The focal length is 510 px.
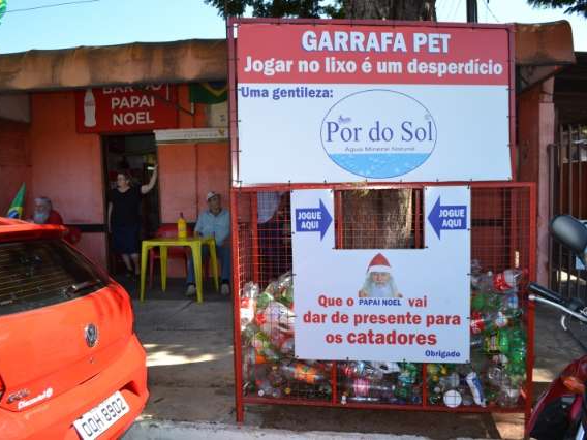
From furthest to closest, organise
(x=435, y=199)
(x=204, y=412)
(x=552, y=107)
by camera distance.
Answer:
1. (x=552, y=107)
2. (x=204, y=412)
3. (x=435, y=199)

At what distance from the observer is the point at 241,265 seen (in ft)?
11.6

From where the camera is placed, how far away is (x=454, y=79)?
3201mm

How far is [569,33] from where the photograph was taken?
5004mm

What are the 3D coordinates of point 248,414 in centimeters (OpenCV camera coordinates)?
(-32, 138, 362)

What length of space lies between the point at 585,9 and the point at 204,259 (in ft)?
24.0

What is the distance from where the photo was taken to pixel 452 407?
131 inches

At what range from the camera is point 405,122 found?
319 centimetres

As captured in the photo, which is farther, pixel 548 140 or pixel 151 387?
pixel 548 140

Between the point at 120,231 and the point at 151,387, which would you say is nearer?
the point at 151,387

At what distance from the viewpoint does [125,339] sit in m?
3.04

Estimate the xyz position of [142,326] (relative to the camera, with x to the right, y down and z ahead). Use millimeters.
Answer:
(-1697, 1199, 5722)

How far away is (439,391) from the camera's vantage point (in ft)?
11.2

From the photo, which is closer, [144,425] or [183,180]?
[144,425]

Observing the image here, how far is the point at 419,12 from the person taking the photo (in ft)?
13.2

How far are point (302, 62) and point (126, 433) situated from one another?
8.81ft

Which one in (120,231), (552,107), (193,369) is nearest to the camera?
(193,369)

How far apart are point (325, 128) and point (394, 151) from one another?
0.45 m

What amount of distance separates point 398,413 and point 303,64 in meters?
2.47

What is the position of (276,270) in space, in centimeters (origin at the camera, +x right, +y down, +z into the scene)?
(-12, 36, 370)

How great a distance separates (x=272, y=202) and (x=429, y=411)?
198 centimetres

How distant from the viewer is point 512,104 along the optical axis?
318cm

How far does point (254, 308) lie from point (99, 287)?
105 centimetres
